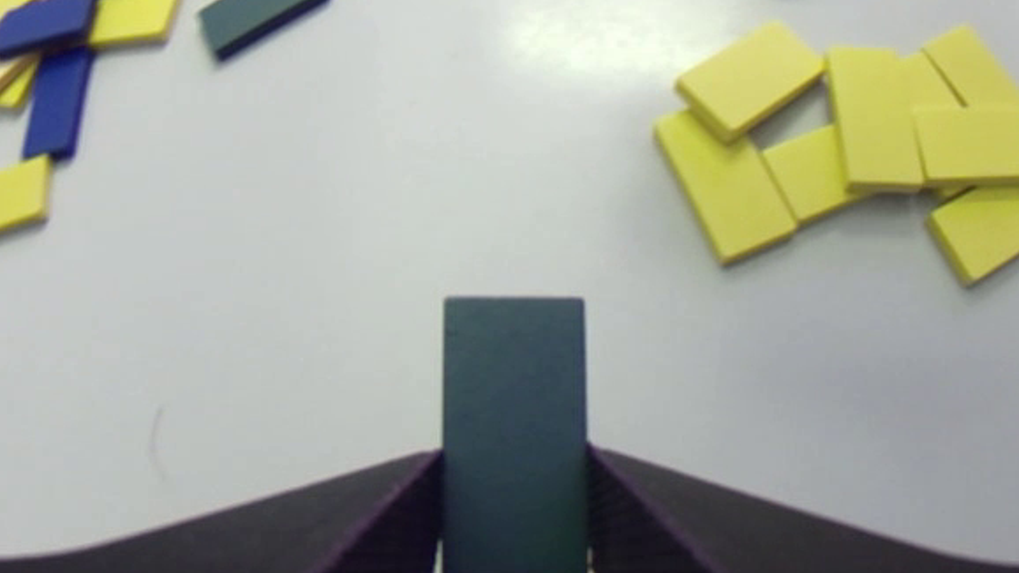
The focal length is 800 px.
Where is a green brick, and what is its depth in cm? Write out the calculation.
Position in the image: (515, 422)
Edges: (443, 446), (589, 446)
Span in the image = 589 − 443 = 146 px
Actual span ≈ 2.6 cm
Depth = focal length × actual span / span in the image = 800 × 2.6 / 146 = 14.2 cm
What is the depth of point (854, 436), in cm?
17.4
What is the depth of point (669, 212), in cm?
20.1
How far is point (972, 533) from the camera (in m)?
0.161
